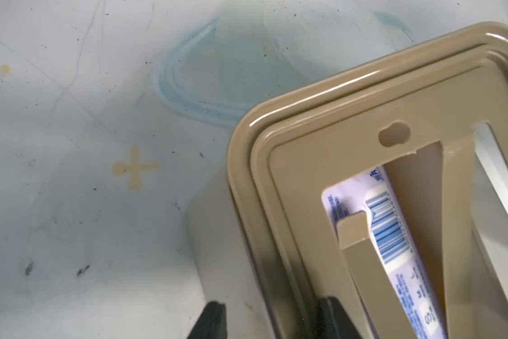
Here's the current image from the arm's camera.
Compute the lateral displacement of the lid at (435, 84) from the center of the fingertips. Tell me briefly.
60 mm right, approximately.
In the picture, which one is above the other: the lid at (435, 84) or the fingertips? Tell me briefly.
In the picture, the lid at (435, 84) is above the fingertips.
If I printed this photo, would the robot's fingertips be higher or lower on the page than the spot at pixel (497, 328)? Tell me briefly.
The robot's fingertips are higher in the photo.
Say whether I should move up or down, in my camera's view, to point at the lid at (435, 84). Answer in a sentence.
It has to go up to point at the lid at (435, 84).
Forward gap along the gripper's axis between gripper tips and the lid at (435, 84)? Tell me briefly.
Roughly 44 mm ahead of the tips.
